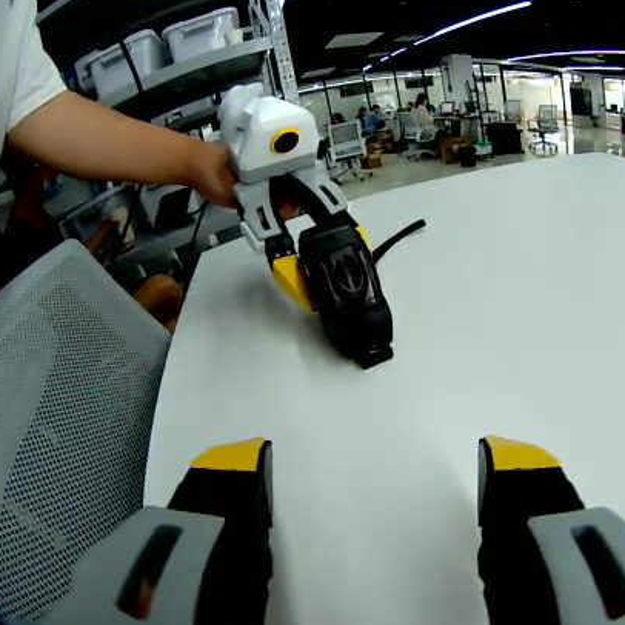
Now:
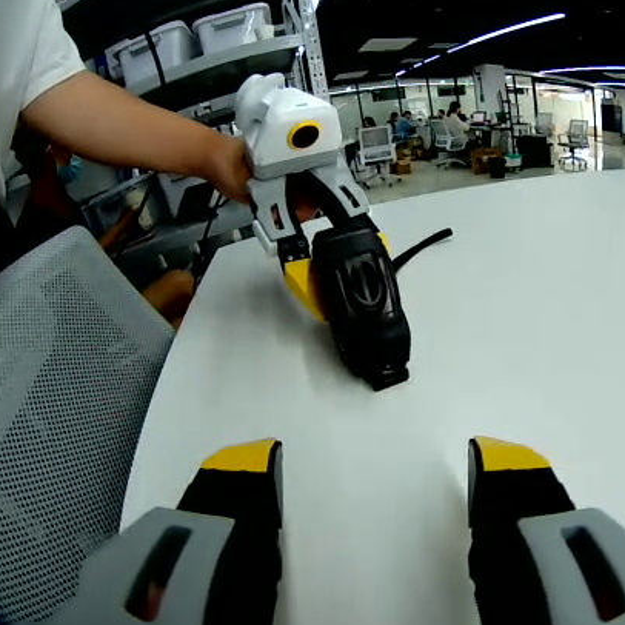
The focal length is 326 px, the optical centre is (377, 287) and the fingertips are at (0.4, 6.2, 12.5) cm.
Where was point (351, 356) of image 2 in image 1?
[339, 339]
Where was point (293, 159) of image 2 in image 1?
[275, 163]
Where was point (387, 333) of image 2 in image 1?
[371, 317]
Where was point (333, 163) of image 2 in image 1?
[312, 165]
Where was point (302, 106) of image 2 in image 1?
[282, 114]
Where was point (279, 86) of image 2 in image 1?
[259, 96]
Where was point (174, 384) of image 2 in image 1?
[176, 384]
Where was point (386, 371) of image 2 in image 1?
[372, 350]
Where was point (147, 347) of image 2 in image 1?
[145, 351]
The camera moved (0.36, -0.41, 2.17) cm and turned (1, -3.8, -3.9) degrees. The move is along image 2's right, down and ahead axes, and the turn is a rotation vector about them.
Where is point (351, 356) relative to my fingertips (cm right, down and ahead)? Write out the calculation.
Same point in image 1: (339, 339)
Lens distortion: too large to triangulate
Depth ≈ 19.8 cm
Right of the camera = (x − centre x) × depth ÷ focal length = (351 − 377) × 19.8 ÷ 326 = -1.6 cm
Down from the camera = (y − centre y) × depth ÷ focal length = (356 − 287) × 19.8 ÷ 326 = 4.2 cm
Offset = (right, down, depth) − fingertips = (-1.6, 4.2, 19.8) − (0.4, 6.2, 12.5) = (-2.0, -2.0, 7.3) cm
Between the fingers? no
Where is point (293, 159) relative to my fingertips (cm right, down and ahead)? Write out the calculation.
Same point in image 1: (275, 163)
Lens distortion: too large to triangulate
Depth ≈ 24.3 cm
Right of the camera ≈ -6.8 cm
Down from the camera ≈ -10.4 cm
Offset = (right, down, depth) − fingertips = (-6.8, -10.4, 24.3) − (0.4, 6.2, 12.5) = (-7.2, -16.6, 11.8) cm
Between the fingers? no
